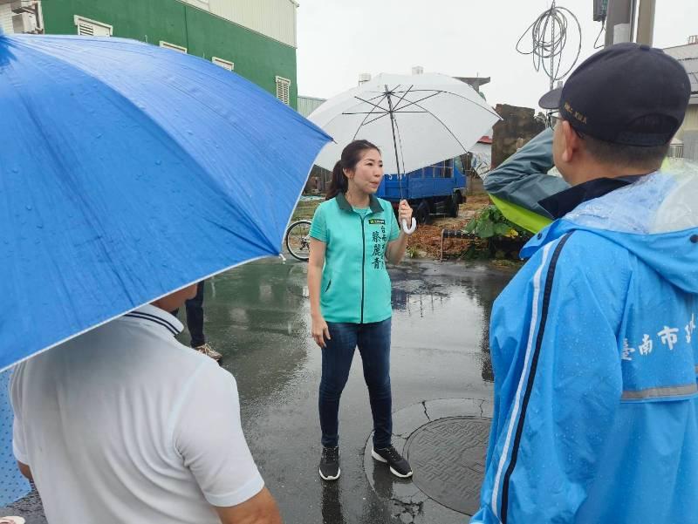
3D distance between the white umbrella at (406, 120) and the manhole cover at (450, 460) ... 156 cm
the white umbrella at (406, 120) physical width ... 87 cm
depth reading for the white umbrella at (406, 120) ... 320 cm
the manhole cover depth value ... 287 cm
